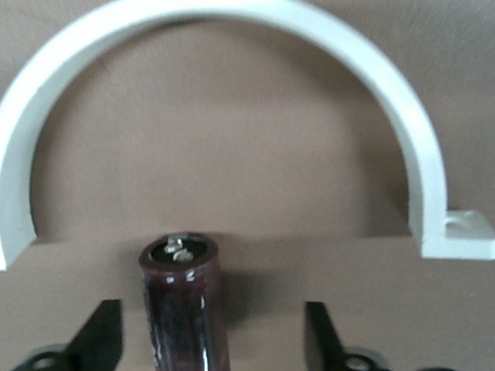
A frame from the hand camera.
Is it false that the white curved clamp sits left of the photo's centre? Yes
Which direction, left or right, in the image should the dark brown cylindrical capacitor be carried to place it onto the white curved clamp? Right
